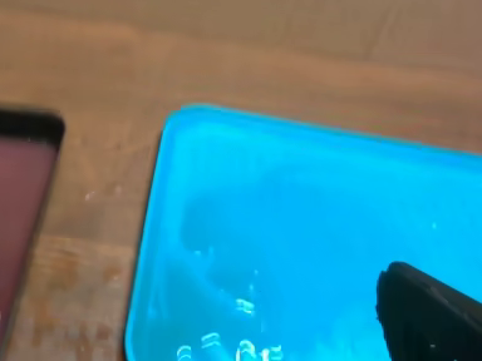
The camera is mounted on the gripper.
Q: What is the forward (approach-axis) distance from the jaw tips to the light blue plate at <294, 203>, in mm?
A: 260 mm
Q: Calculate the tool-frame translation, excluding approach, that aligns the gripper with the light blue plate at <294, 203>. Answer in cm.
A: right 11.1 cm, then down 16.2 cm
